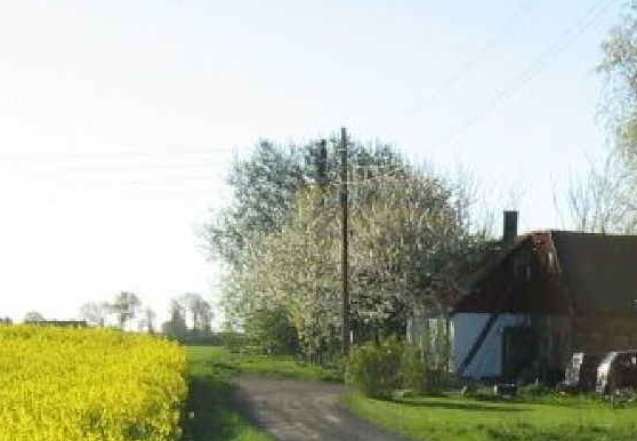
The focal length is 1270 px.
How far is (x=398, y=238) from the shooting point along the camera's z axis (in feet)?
196

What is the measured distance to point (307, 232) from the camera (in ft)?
223

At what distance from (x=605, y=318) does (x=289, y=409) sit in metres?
18.2

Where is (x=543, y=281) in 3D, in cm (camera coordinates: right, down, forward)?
(949, 257, 5366)

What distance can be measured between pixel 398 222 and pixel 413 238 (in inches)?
49.9

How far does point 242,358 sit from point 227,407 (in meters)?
34.8

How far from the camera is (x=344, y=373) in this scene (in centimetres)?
5082

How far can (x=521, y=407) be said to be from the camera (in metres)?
38.2

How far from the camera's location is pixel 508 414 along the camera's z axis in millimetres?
34900

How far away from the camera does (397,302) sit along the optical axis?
197 feet

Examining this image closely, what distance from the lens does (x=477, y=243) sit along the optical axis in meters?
60.8

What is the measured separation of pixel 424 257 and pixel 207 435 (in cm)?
3099

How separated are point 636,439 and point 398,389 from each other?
16.1 metres

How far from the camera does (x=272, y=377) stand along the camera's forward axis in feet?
174

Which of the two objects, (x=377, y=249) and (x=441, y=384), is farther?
(x=377, y=249)

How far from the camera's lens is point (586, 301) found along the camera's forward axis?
5105 cm

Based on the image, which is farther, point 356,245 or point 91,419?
point 356,245

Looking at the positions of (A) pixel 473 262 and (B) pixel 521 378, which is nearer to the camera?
(B) pixel 521 378

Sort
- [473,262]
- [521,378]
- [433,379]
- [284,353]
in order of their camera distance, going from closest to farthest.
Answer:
1. [433,379]
2. [521,378]
3. [473,262]
4. [284,353]

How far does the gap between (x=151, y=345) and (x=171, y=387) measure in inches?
609

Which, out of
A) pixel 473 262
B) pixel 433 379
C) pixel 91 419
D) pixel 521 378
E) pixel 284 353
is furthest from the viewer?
pixel 284 353

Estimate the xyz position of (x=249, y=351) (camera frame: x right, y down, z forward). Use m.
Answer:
(-4.18, 7.91, 77.05)

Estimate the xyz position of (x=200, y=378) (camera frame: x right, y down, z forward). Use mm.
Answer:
(-4361, 5836, 46993)
